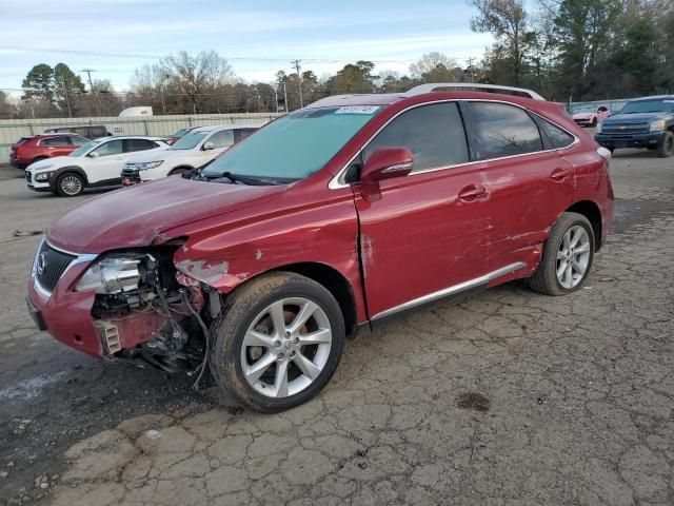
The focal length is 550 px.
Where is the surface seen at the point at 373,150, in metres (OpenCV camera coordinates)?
(0.23, -0.66, 3.51)

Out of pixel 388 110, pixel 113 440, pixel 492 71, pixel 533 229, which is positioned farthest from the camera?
pixel 492 71

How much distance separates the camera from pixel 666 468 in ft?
8.43

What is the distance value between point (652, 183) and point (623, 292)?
8006 mm

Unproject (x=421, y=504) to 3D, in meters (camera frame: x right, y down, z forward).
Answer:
(0.37, 1.11, 2.41)

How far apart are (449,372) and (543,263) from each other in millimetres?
1623

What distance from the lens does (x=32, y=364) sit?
13.2ft

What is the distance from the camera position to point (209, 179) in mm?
3891

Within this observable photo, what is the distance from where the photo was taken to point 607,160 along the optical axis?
5.08 m

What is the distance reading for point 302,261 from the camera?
312 centimetres

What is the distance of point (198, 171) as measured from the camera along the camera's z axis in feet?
14.2

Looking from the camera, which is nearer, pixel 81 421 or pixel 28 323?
pixel 81 421

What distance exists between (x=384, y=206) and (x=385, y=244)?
237 mm

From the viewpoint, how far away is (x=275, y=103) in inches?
2758

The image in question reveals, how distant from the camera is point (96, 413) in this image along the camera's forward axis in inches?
130

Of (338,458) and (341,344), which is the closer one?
(338,458)

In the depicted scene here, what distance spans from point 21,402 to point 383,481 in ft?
7.91

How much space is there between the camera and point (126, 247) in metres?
2.85

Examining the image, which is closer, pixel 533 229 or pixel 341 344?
pixel 341 344

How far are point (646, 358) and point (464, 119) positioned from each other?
6.80ft

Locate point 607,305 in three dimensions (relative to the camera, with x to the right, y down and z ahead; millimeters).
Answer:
(2306, 445, 4660)

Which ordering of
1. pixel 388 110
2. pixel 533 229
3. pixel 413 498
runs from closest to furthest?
pixel 413 498 < pixel 388 110 < pixel 533 229

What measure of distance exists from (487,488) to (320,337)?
1.22m
